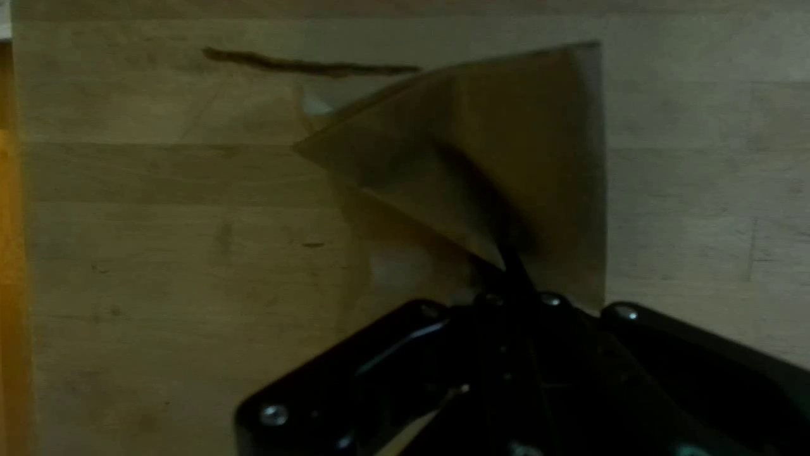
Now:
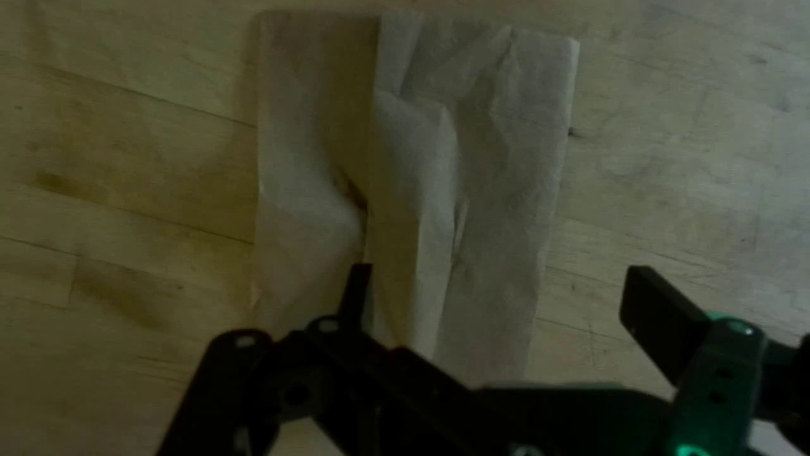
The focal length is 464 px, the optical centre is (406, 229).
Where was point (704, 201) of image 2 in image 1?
out of view
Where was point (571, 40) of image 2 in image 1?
out of view
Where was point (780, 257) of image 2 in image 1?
out of view
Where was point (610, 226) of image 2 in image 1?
out of view
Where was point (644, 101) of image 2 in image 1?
out of view
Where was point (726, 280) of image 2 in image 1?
out of view
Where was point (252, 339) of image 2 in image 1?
on the gripper
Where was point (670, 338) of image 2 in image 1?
on the gripper
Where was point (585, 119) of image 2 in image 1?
out of view
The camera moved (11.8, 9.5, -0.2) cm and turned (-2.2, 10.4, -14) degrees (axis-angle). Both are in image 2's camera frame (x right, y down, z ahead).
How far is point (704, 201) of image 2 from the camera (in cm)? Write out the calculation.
Same point in image 1: out of view, so can't triangulate
Depth: about 20.5 cm
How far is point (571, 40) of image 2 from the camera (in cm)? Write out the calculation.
Same point in image 1: out of view, so can't triangulate
Depth: about 19.2 cm
